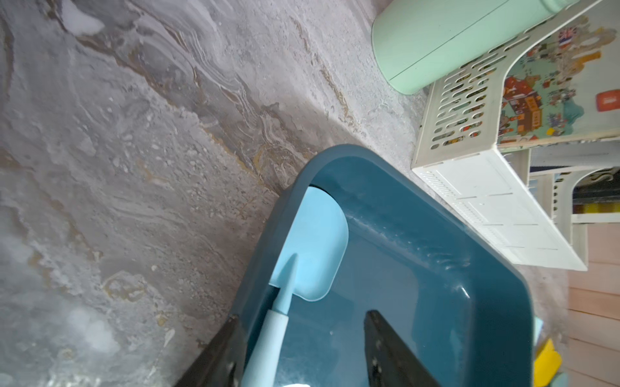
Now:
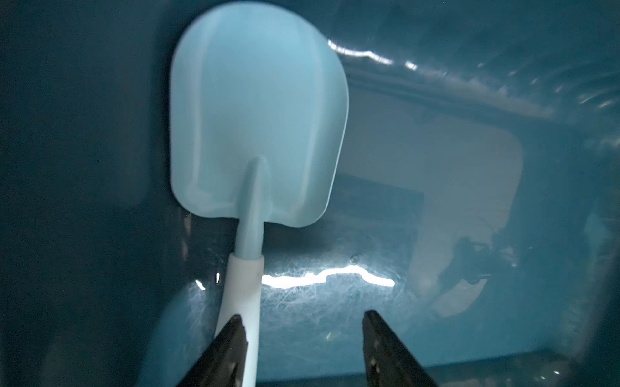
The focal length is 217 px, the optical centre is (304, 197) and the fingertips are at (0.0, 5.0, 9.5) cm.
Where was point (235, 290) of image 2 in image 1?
[271, 334]
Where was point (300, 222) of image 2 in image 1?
[310, 298]
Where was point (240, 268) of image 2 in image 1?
[274, 318]
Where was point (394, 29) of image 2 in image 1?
[365, 211]
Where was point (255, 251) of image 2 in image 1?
[286, 309]
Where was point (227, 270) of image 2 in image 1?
[264, 320]
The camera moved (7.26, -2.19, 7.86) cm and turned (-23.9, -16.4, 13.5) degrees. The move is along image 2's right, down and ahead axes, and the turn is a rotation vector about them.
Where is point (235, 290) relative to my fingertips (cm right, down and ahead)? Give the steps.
Match in image 1: (271, 334)
Lens distortion: small
Without the rotation = (271, 334) rotated by (23.9, 16.4, -13.5) degrees = (353, 227)
Parallax in x = 353 − 235 = 118 px
Pixels from centre = 353 − 304 = 49 px
Depth = (focal length × move right − pixels from centre × move ahead) / parallax = (217 × 7.26 − 49 × 7.86) / 118 = (1575.42 − 385.14) / 118 = 1190.28 / 118 = 10.1 cm
Right of the camera ≈ -3.3 cm
Down from the camera ≈ 4.1 cm
From the fingertips = (right, down, depth) − fingertips = (-3.3, 4.1, 10.1) − (0.0, 5.0, 9.5) = (-3.3, -0.9, 0.6) cm
Would the fingertips close on that exact spot? maybe
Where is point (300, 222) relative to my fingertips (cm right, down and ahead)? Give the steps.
Match in image 1: (310, 298)
Lens distortion: small
Without the rotation = (310, 298) rotated by (23.9, 16.4, -13.5) degrees = (384, 193)
Parallax in x = 384 − 300 = 84 px
Pixels from centre = 384 − 304 = 80 px
Depth = (focal length × move right − pixels from centre × move ahead) / parallax = (217 × 7.26 − 80 × 7.86) / 84 = (1575.42 − 628.8) / 84 = 946.62 / 84 = 11.3 cm
Right of the camera = (x − centre x) × depth / focal length = (300 − 304) × 11.3 / 217 = -0.2 cm
Down from the camera = (y − centre y) × depth / focal length = (222 − 197) × 11.3 / 217 = 1.3 cm
From the fingertips = (right, down, depth) − fingertips = (-0.2, 1.3, 11.3) − (0.0, 5.0, 9.5) = (-0.2, -3.7, 1.8) cm
Would the fingertips close on that exact spot? no
